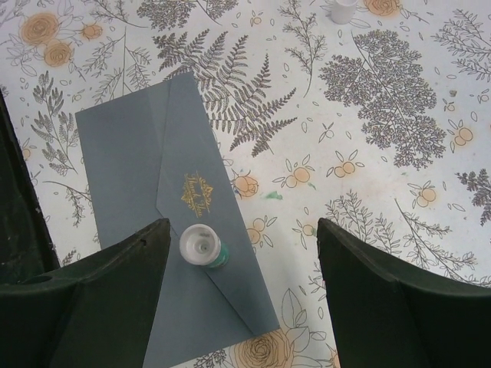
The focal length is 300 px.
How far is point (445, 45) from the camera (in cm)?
25.7
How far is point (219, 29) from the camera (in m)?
0.280
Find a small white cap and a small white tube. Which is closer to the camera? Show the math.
Small white cap: at (200, 245), depth: about 15.1 cm
Small white tube: at (347, 11), depth: about 26.1 cm
Compare the depths: 15.1 < 26.1
Closer to the camera: small white cap
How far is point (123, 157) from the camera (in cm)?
25.0
